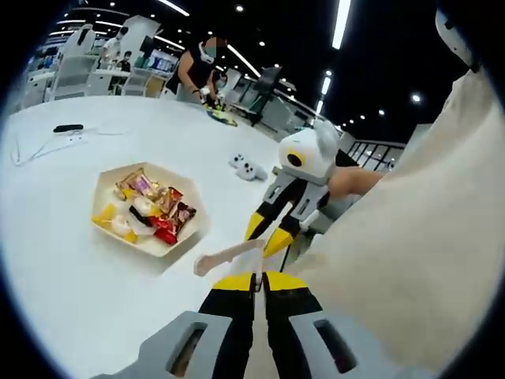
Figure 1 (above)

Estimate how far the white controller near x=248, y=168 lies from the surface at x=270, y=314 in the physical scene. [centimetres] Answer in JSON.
{"answer_cm": 51.5}
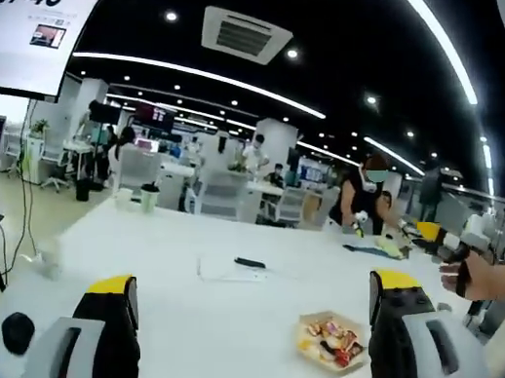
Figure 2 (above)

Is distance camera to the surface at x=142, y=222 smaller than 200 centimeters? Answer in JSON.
{"answer": true}
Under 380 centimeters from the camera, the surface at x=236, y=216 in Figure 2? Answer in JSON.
{"answer": true}
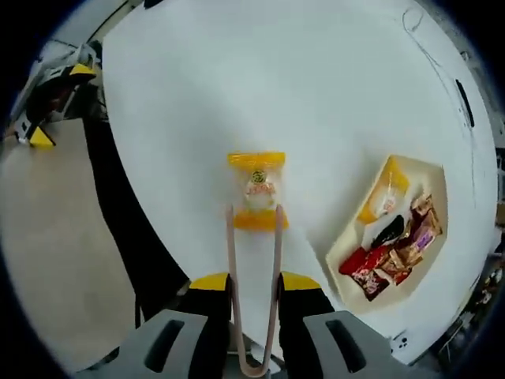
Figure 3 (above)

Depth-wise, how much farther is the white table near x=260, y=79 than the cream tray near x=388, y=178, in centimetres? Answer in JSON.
{"answer_cm": 2.4}
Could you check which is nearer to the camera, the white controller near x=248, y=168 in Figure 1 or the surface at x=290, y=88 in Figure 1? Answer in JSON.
{"answer": "white controller near x=248, y=168 in Figure 1"}
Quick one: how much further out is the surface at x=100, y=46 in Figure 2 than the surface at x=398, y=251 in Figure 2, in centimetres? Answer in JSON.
{"answer_cm": 115.4}
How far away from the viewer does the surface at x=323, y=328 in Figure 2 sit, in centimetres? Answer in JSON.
{"answer_cm": 40.3}
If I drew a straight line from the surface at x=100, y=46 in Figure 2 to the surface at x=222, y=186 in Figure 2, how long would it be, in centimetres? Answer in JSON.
{"answer_cm": 365.5}
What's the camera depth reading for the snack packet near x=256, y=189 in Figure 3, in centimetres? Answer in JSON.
{"answer_cm": 14.7}
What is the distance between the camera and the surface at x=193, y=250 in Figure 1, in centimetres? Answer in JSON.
{"answer_cm": 24.5}
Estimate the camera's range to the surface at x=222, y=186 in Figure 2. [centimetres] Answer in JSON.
{"answer_cm": 203.9}
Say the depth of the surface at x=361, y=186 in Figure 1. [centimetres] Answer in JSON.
{"answer_cm": 28.2}
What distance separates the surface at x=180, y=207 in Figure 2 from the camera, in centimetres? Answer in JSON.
{"answer_cm": 259.8}
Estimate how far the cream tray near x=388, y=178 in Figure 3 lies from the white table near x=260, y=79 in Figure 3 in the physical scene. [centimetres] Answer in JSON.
{"answer_cm": 16.1}
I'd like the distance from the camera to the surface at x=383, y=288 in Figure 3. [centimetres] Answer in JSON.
{"answer_cm": 15.0}
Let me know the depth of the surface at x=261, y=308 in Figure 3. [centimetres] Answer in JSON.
{"answer_cm": 19.0}
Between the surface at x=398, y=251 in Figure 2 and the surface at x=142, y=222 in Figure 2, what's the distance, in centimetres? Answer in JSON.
{"answer_cm": 164.9}
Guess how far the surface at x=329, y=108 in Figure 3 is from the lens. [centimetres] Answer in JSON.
{"answer_cm": 14.2}
